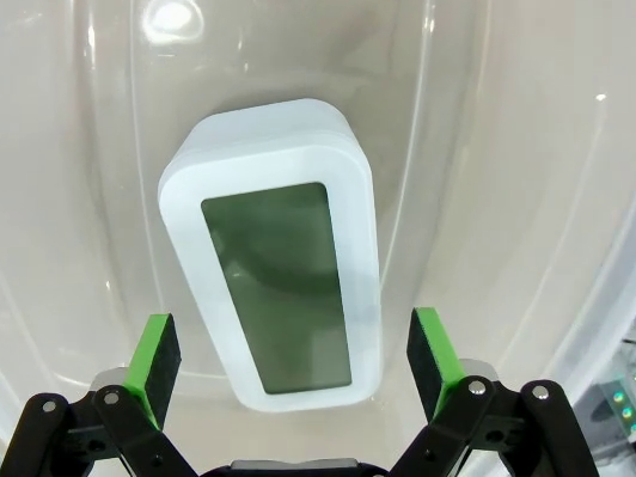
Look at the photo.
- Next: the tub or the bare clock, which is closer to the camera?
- Between the tub and the bare clock, the lens is nearest to the bare clock.
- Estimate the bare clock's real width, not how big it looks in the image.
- The bare clock is approximately 6.8 centimeters in width.
